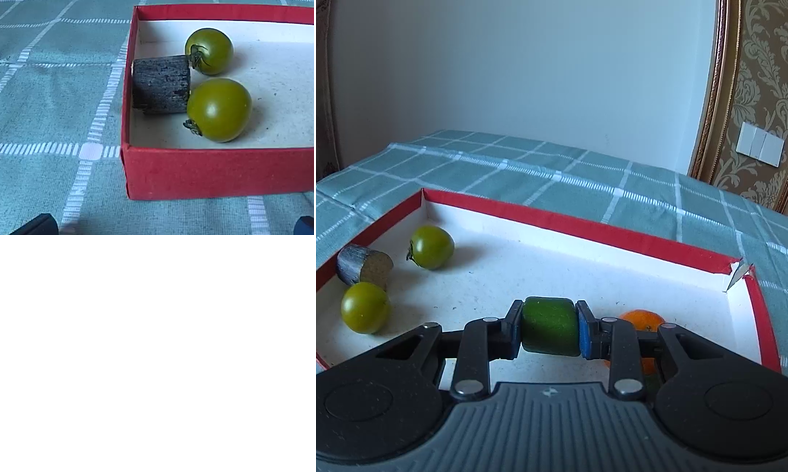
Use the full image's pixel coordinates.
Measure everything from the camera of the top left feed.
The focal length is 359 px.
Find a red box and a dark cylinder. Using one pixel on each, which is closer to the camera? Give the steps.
Red box: at (283, 172), depth ≈ 15.9 cm
Dark cylinder: at (162, 83), depth ≈ 20.0 cm
Comparison: 15.9 < 20.0
Answer: red box
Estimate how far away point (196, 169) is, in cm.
15.4
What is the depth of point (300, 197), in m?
0.17
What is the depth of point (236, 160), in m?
0.15
